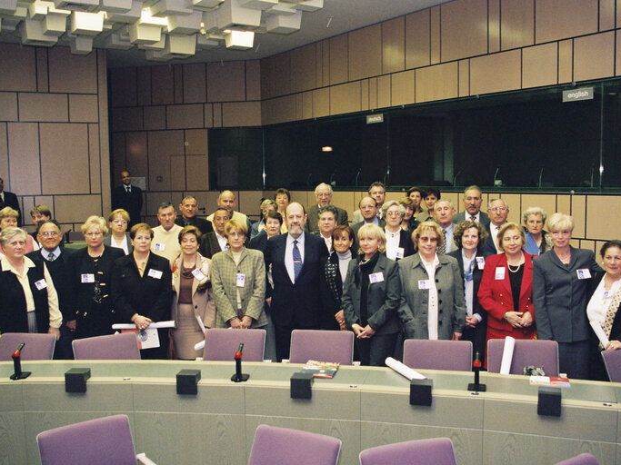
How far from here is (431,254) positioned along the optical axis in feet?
13.7

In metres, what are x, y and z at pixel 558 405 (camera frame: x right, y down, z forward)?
(1.11, 0.77, 2.63)

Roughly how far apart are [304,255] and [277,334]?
0.66 meters

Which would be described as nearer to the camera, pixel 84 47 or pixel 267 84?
pixel 84 47

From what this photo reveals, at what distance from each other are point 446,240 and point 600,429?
2812 mm

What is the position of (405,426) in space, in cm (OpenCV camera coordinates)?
(46, 94, 286)

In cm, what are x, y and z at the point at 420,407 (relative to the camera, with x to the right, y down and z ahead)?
(53, 84, 283)

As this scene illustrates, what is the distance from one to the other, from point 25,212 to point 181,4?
525cm

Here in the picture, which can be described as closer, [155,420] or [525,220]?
[155,420]

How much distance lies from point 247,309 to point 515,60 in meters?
4.60

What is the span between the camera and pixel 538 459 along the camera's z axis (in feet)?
8.78

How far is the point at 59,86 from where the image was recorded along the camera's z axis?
10.2m

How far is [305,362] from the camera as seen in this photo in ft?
12.2

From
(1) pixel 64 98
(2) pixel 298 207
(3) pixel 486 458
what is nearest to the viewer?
(3) pixel 486 458

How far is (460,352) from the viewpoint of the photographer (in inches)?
136

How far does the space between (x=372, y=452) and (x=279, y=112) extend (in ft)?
31.5

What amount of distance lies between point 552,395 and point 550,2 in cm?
526

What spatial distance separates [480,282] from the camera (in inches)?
166

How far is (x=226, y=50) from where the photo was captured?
1079 cm

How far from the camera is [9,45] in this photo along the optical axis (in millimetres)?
9914

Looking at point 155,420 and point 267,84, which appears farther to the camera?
point 267,84

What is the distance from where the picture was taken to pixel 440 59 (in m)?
7.92

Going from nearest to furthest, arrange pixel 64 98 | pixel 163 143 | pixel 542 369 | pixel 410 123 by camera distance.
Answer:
pixel 542 369, pixel 410 123, pixel 64 98, pixel 163 143
